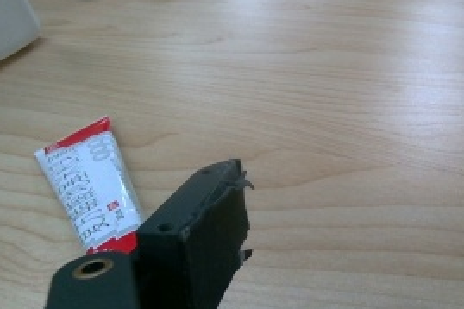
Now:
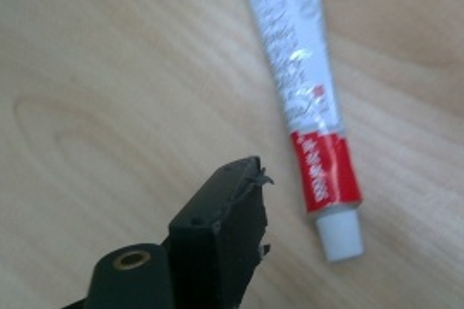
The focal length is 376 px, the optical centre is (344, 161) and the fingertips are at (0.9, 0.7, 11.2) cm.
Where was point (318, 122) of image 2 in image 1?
[115, 229]
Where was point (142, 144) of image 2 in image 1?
out of view
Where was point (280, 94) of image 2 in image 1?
[73, 224]
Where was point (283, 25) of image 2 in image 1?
[75, 172]
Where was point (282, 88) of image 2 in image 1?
[75, 219]
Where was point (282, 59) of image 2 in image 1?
[73, 197]
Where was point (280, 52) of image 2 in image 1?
[72, 193]
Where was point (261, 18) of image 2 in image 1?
[54, 178]
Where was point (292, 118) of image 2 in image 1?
[86, 237]
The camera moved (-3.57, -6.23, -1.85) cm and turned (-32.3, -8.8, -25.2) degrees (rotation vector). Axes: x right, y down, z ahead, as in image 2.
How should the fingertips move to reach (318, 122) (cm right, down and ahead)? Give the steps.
In image 1: (115, 229)
Lens distortion: small
With the camera's turn undone = (115, 229) rotated by (32.3, 8.8, 25.2) degrees = (204, -83)
Shift in y = -83 − 122 = -205 px
Pixels from centre = -83 − 161 = -244 px
Depth = (focal length × move down − pixels from centre × move ahead) ÷ shift = (376 × (-6.23) − (-244) × (-1.85)) ÷ (-205) = (-2342.48 − 451.4) ÷ (-205) = -2793.88 ÷ (-205) = 13.6 cm
Right of the camera = (x − centre x) × depth ÷ focal length = (318 − 344) × 13.6 ÷ 376 = -0.9 cm
Down from the camera = (y − centre y) × depth ÷ focal length = (122 − 161) × 13.6 ÷ 376 = -1.4 cm
From the fingertips = (right, down, depth) − fingertips = (-0.9, -1.4, 13.6) − (0.9, 0.7, 11.2) = (-1.8, -2.1, 2.4) cm
Between the fingers? no
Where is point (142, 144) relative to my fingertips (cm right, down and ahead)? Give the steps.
In image 1: out of view, so can't triangulate
Depth by eye ≈ 14.5 cm
Right of the camera = (x − centre x) × depth ÷ focal length = (142 − 344) × 14.5 ÷ 376 = -7.8 cm
Down from the camera = (y − centre y) × depth ÷ focal length = (144 − 161) × 14.5 ÷ 376 = -0.7 cm
From the fingertips = (right, down, depth) − fingertips = (-7.8, -0.7, 14.5) − (0.9, 0.7, 11.2) = (-8.7, -1.4, 3.3) cm
Between the fingers? no
